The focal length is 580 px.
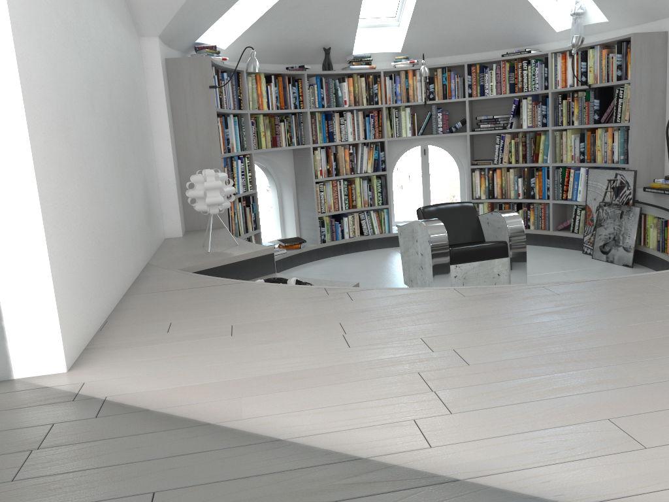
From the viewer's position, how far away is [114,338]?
2187 mm

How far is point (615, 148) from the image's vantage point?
549cm

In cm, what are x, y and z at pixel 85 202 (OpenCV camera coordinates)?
(-99, -12, 230)

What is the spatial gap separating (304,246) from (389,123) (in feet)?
5.68

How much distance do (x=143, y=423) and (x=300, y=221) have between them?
5.21 m

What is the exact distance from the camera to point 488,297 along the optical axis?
7.70ft

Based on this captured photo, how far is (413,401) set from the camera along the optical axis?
1.51 meters

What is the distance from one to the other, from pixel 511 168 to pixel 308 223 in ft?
7.98

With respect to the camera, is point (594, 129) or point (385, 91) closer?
point (594, 129)

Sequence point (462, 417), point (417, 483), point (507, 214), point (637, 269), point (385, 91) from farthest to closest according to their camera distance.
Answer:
point (385, 91)
point (637, 269)
point (507, 214)
point (462, 417)
point (417, 483)

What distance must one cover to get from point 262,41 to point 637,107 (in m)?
3.58

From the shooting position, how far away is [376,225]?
22.4 ft

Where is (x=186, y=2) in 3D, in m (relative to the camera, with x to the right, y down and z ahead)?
(-0.99, -1.55, 3.89)

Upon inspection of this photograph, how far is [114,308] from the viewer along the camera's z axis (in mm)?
2598

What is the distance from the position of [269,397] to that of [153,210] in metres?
2.71

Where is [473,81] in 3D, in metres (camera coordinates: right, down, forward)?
(1.54, -1.69, 6.44)

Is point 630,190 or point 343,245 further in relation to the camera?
point 343,245

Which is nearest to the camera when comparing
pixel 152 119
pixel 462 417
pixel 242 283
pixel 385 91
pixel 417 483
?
pixel 417 483

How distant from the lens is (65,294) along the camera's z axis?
1.94 meters

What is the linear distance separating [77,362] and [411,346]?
3.70 feet

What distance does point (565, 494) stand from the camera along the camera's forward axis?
43.0 inches

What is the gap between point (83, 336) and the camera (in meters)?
2.10
